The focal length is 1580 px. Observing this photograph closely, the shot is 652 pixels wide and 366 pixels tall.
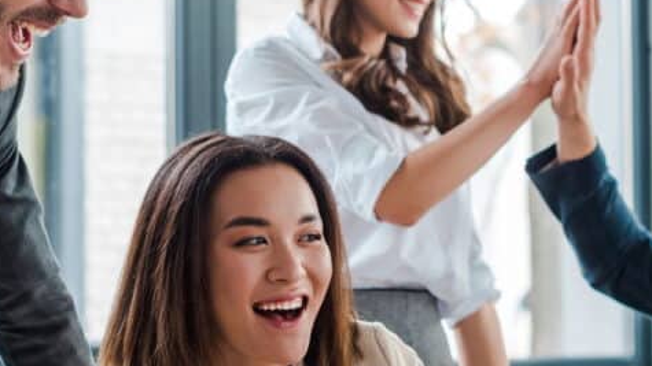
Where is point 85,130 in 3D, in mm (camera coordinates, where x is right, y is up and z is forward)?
(-522, 113, 3488)

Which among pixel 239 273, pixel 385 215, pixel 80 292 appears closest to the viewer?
pixel 239 273

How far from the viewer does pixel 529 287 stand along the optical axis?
420cm

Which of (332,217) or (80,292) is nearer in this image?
(332,217)

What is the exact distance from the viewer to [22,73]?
6.36 feet

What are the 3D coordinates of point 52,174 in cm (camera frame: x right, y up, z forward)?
(-58, 2, 342)

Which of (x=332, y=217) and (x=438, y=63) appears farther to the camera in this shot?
(x=438, y=63)

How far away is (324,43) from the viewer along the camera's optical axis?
95.3 inches

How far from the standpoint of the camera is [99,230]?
3484 millimetres

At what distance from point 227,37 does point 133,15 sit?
23 centimetres

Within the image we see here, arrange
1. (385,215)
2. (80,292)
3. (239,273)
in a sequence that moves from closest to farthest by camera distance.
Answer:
1. (239,273)
2. (385,215)
3. (80,292)

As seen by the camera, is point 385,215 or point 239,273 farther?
point 385,215

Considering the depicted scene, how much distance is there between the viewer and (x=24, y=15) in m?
1.70

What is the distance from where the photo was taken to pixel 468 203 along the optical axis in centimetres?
254

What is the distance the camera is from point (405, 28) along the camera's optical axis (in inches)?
96.7

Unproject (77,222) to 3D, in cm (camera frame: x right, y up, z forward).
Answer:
(-53, -9, 345)

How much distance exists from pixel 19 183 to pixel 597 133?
2586 mm

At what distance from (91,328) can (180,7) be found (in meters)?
0.72

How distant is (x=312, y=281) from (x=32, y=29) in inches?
16.4

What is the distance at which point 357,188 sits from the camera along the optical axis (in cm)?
233

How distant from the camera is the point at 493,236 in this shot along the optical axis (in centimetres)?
417

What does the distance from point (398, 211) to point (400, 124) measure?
194 mm

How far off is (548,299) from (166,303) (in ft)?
8.57
